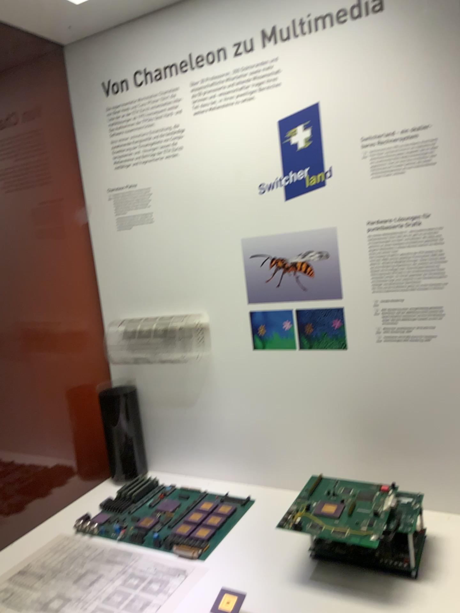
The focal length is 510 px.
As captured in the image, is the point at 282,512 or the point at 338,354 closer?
the point at 338,354

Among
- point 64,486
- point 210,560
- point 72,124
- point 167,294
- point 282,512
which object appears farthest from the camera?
point 64,486

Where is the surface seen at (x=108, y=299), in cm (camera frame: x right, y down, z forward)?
(-31, 0, 130)

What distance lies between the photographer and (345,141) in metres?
0.66

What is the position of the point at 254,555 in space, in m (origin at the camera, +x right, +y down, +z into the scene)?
(0.04, 0.46, 0.91)

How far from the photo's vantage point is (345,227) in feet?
2.05

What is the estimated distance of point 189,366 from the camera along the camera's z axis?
1096 mm

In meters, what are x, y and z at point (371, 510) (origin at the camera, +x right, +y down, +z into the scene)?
(0.24, 0.35, 0.84)

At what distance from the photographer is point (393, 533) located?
0.81 meters

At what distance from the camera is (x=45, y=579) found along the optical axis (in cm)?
91

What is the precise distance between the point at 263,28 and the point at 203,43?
31 cm

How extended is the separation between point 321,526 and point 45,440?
0.98 m

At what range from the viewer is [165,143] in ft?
3.63

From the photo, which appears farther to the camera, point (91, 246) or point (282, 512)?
point (91, 246)

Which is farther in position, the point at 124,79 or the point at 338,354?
the point at 124,79

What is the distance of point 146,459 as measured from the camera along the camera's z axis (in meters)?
1.34

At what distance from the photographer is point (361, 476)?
88 cm

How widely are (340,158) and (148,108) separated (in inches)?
25.2

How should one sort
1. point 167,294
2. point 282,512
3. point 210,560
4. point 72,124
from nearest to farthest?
point 210,560
point 282,512
point 167,294
point 72,124

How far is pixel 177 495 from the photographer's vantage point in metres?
1.15

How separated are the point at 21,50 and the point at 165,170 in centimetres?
60

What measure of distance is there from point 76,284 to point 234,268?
2.08 ft

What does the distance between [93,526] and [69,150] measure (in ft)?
2.98
